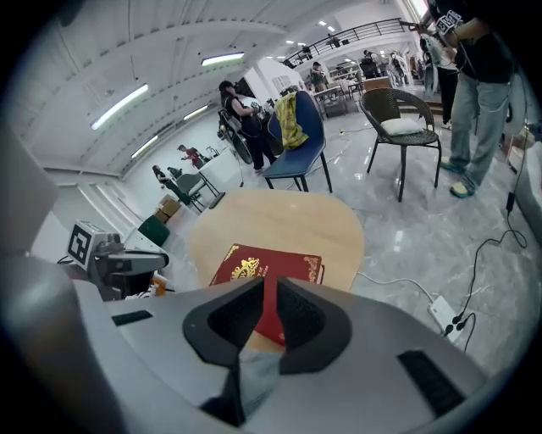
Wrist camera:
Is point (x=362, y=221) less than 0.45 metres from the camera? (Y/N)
N
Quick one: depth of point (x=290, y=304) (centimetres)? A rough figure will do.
approx. 9 centimetres
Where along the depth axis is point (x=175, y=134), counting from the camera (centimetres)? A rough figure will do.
approx. 374 centimetres
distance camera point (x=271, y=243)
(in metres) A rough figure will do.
approx. 0.38 metres
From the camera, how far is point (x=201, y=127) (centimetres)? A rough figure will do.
approx. 420 centimetres
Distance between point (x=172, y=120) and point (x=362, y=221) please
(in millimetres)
approx. 5971 millimetres
